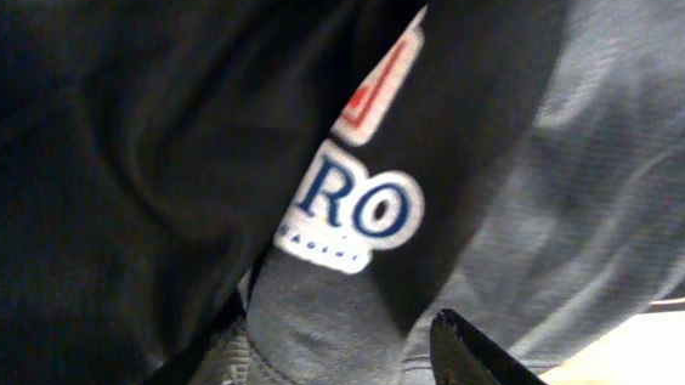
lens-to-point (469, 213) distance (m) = 0.088
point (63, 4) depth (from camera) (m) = 0.064
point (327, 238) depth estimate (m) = 0.085
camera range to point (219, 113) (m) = 0.079
